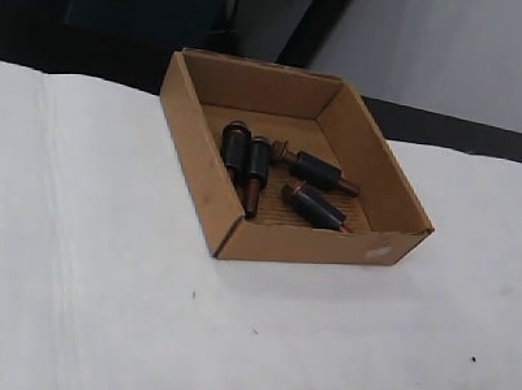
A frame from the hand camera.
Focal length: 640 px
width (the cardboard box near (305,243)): 6.4 in
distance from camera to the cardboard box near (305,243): 15.8 in
